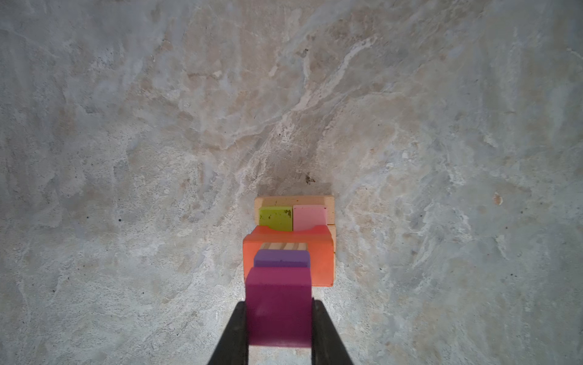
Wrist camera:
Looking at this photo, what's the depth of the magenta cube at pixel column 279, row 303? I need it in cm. It's about 8.9 cm away.
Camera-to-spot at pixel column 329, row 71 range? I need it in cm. The camera is 19.1 cm from the spot at pixel column 329, row 71.
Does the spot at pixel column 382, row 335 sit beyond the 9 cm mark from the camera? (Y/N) Y.
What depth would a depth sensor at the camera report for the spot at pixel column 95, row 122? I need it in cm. 21.5 cm, roughly.
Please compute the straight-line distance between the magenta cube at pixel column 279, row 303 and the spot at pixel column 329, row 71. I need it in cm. Approximately 18.9 cm.
